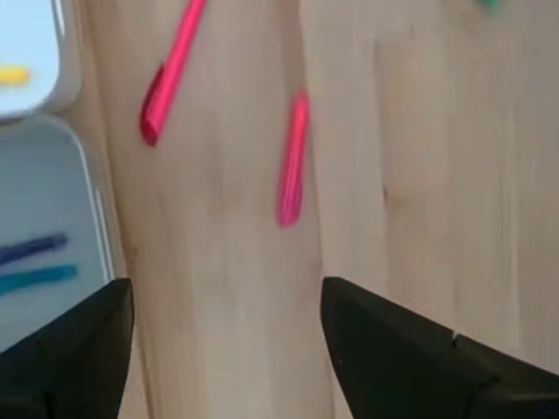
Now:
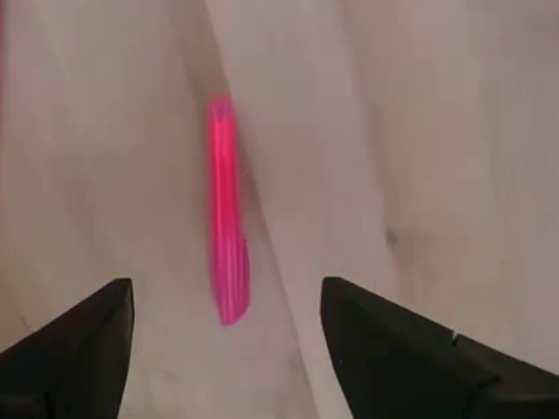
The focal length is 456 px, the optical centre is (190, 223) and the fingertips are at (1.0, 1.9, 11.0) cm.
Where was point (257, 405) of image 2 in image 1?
[288, 289]
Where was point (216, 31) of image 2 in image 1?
[306, 61]
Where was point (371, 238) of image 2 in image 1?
[374, 194]
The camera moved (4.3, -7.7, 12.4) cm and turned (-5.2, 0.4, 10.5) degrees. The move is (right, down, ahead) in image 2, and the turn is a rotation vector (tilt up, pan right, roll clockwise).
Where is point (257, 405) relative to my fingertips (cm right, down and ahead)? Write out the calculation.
Match in image 1: (288, 289)
Lens distortion: small
Corrected for the turn = (288, 289) rotated by (5.2, -0.4, -10.5) degrees = (291, 229)
Disparity in y = 229 - 405 = -176 px
Pixels from centre = 229 - 223 = 6 px
Depth = (focal length · move down - pixels from centre · move ahead) / disparity = (456 · (-7.7) - 6 · 12.4) / (-176) = (-3511.2 - 74.4) / (-176) = -3585.6 / (-176) = 20.4 cm
Right of the camera = (x - centre x) · depth / focal length = (257 - 190) · 20.4 / 456 = 3.0 cm
Down from the camera = (y - centre y) · depth / focal length = (405 - 223) · 20.4 / 456 = 8.1 cm
From the fingertips = (right, down, depth) - fingertips = (3.0, 8.1, 20.4) - (1.0, 1.9, 11.0) = (2.0, 6.2, 9.4) cm
Between the fingers? no
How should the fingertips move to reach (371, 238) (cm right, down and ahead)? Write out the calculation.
Match in image 1: (374, 194)
Lens distortion: small
Corrected for the turn = (374, 194) rotated by (5.2, -0.4, -10.5) degrees = (360, 119)
Disparity in y = 119 - 238 = -119 px
Pixels from centre = 119 - 223 = -104 px
Depth = (focal length · move down - pixels from centre · move ahead) / disparity = (456 · (-7.7) - (-104) · 12.4) / (-119) = (-3511.2 - (-1289.6)) / (-119) = -2221.6 / (-119) = 18.7 cm
Right of the camera = (x - centre x) · depth / focal length = (371 - 190) · 18.7 / 456 = 7.4 cm
Down from the camera = (y - centre y) · depth / focal length = (238 - 223) · 18.7 / 456 = 0.6 cm
From the fingertips = (right, down, depth) - fingertips = (7.4, 0.6, 18.7) - (1.0, 1.9, 11.0) = (6.4, -1.3, 7.7) cm
Between the fingers? no
